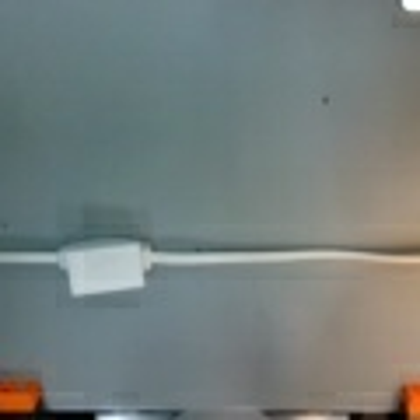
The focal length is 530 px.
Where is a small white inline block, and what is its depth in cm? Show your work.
Position in the image: (103, 267)
Endpoints: (68, 270), (148, 261)
Size in the image = sqrt((148 - 68)^2 + (270 - 261)^2) = 81 px
Actual size: about 4.8 cm
Depth = focal length * actual size / size in the image = 530 * 4.8 / 81 = 31.4 cm
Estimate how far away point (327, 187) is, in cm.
33.1
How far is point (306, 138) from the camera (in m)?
0.320
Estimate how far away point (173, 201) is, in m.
0.334
